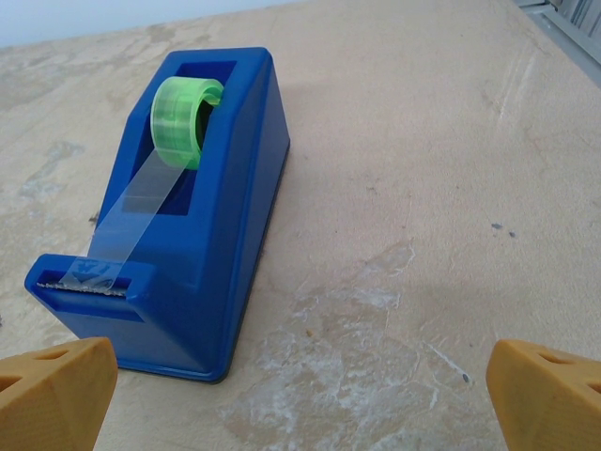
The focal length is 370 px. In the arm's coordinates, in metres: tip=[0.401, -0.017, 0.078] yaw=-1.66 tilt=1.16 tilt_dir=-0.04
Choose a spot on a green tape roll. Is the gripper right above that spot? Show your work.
Green tape roll: pixel (176, 115)
Where the gripper would land: (318, 416)
Error right in the image ≈ -0.051 m
Error up in the image ≈ 0.094 m
Image right, in the arm's axes = (cos(yaw), sin(yaw)) = (cos(-1.66), sin(-1.66)) = (-0.089, -0.996)
Image up, in the arm's axes = (-sin(yaw), cos(yaw)) = (0.996, -0.089)
Move = error right × image right + error up × image up = -0.051 × (-0.089, -0.996) + 0.094 × (0.996, -0.089) = (0.098, 0.042) m
Goal = tip + move = (0.401, -0.017) + (0.098, 0.042) = (0.499, 0.025) m
Distance to move = √(0.098² + 0.042²) = 0.107 m
Lined up (within 0.02 m)? 0.107 ≥ 0.02, so no
